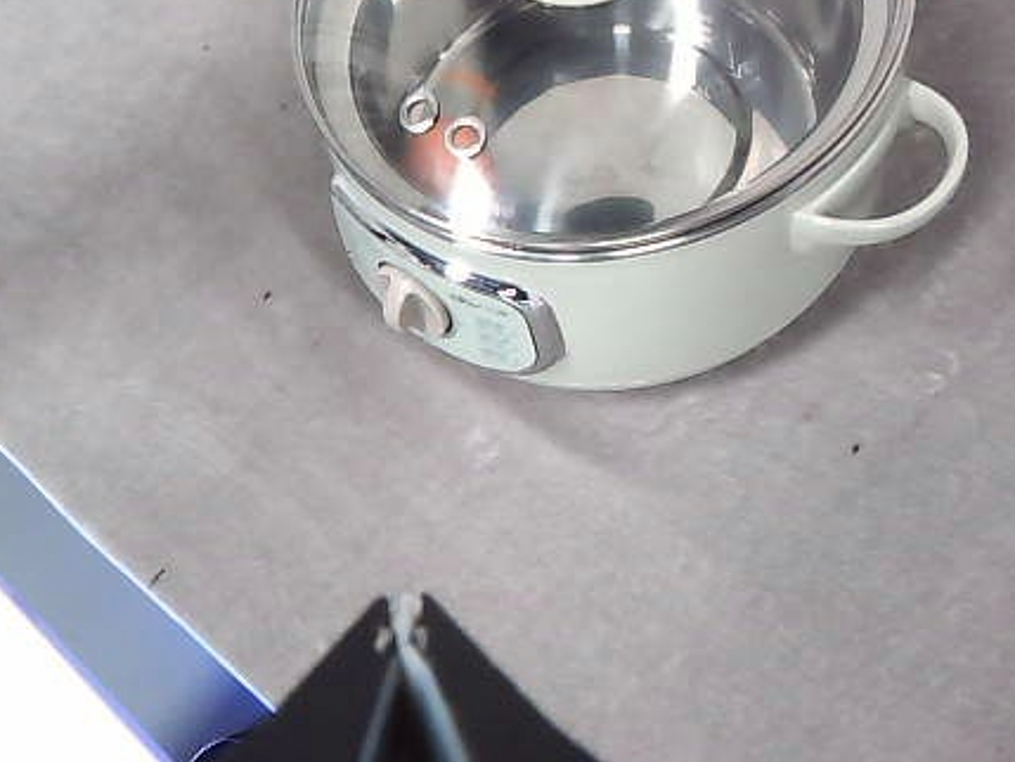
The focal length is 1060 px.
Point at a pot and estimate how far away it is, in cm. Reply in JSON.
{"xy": [635, 339], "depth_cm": 43.3}
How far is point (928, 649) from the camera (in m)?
0.433
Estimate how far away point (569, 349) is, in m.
0.444
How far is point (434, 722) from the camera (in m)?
0.101
